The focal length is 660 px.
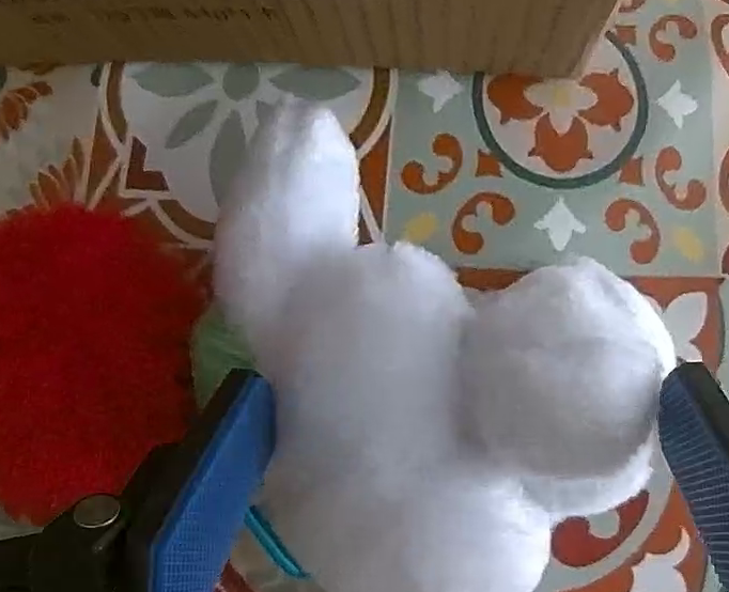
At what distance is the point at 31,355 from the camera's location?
11.4cm

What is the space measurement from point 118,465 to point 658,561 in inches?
5.45

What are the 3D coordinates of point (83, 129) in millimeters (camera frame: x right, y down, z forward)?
(-88, -48, 186)

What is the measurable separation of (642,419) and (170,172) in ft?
0.460

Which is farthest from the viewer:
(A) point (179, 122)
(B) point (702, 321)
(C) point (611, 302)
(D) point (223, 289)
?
(A) point (179, 122)

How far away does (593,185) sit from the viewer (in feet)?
0.552

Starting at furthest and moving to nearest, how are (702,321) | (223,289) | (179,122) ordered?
1. (179,122)
2. (702,321)
3. (223,289)

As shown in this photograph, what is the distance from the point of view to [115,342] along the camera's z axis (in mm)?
121

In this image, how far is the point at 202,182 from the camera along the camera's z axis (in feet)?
0.591

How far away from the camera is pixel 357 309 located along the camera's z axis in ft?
0.390

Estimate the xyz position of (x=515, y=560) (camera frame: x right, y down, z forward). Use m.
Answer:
(0.026, 0.050, 0.114)

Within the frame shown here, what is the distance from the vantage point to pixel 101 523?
79mm

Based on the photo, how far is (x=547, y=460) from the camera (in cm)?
10.7

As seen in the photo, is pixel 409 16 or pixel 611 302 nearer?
pixel 611 302

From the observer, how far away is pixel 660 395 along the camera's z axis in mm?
106

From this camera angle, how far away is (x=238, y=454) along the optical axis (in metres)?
0.105

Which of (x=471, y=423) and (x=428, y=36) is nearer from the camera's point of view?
(x=471, y=423)

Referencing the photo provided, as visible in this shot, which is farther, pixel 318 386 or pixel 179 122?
pixel 179 122

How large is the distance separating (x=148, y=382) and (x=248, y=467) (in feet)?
0.094

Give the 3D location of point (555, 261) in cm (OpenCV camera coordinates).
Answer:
(5.0, -0.9, 16.8)

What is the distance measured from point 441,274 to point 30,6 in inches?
4.86

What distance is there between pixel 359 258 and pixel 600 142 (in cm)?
8.5

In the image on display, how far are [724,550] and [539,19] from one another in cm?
11.3
